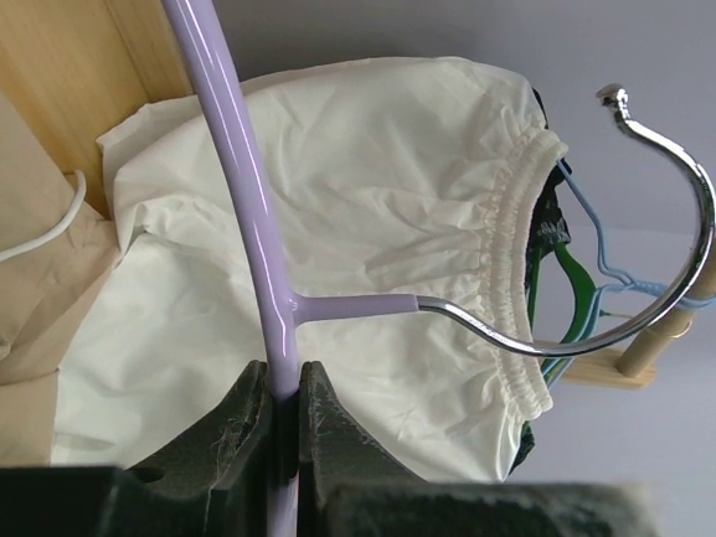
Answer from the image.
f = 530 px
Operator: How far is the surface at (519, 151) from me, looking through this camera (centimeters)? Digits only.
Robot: 50.6
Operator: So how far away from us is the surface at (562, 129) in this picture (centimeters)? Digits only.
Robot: 67.6
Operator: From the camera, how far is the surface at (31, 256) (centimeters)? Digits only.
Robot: 36.4
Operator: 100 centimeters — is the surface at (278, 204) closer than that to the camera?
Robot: Yes.
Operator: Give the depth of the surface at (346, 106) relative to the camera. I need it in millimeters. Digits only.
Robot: 509
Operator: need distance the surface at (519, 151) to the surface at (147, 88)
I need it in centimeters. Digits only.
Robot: 37.4
